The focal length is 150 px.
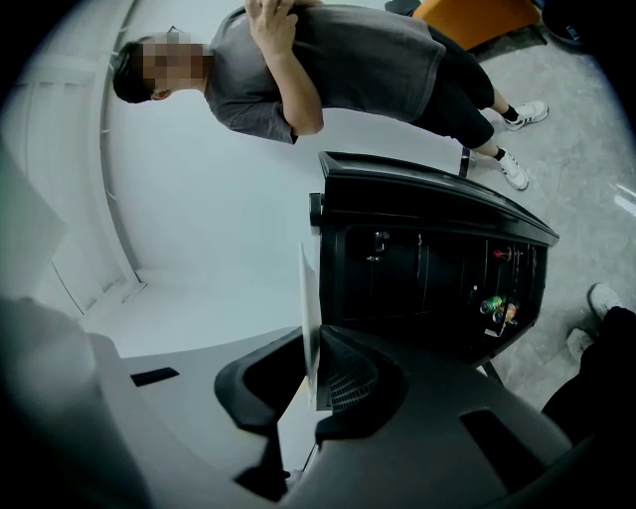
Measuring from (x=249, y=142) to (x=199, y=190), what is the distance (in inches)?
16.10

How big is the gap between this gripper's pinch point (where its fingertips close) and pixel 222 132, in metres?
0.978

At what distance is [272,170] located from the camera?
707mm

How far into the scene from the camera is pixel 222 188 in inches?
28.64

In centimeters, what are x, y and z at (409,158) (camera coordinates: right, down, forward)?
(54.4, -53.5, 68.9)

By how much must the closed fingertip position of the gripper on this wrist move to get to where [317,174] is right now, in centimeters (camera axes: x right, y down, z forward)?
(2.2, -45.4, 61.4)

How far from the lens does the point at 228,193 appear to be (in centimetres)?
74.0

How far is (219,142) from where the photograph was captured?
0.619 m

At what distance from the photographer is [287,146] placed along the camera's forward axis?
666mm

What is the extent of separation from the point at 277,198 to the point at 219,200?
0.350 m

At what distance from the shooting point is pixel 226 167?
2.237ft

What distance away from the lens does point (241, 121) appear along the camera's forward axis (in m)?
0.363

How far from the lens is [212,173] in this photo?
27.05 inches

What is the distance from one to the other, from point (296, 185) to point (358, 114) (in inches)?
20.24

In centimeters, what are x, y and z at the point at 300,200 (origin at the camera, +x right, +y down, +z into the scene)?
(-7.4, -27.6, 76.8)

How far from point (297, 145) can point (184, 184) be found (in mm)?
718

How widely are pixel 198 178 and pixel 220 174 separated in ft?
0.504

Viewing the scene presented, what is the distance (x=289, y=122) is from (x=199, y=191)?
0.701 meters

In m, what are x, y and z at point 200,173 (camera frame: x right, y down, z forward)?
(-0.657, -0.454, 0.680)

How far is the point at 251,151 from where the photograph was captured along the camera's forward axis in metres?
0.657
